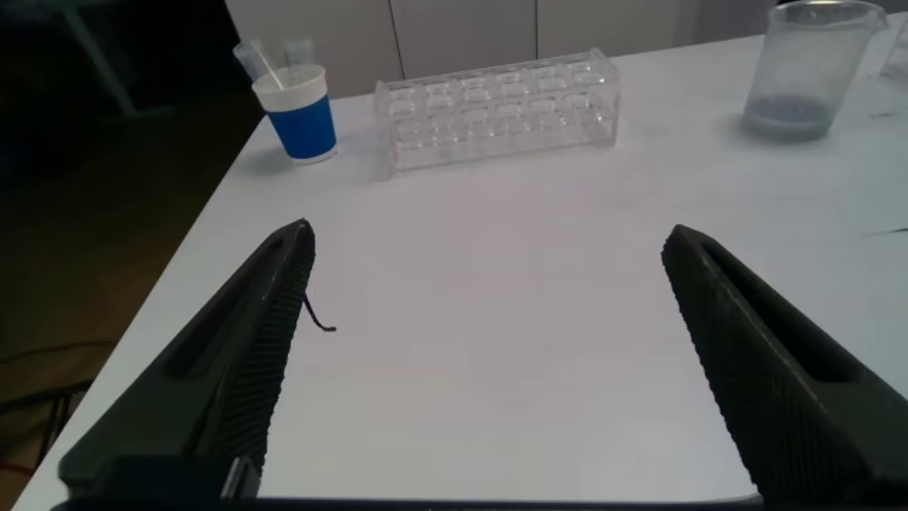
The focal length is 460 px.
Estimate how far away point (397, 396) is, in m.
0.284
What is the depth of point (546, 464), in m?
0.241
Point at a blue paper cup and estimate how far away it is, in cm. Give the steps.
Pixel: (298, 108)
Endpoints: (286, 69), (303, 163)
Span in pixels = sqrt((303 - 286)**2 + (163 - 69)**2) = 96 px
Real span ~ 10.1 cm
Distance from the camera = focal length * real span / span in pixels = 460 * 10.1 / 96 = 48.4 cm
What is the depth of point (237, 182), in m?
0.515
